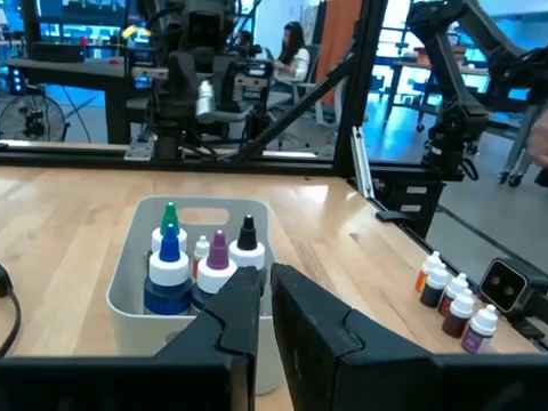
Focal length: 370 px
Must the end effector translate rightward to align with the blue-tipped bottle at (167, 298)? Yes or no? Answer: No.
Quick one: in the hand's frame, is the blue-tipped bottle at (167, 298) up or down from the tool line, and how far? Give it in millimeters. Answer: Down by 90 millimeters.
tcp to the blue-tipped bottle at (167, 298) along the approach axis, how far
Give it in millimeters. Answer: Approximately 122 millimeters.
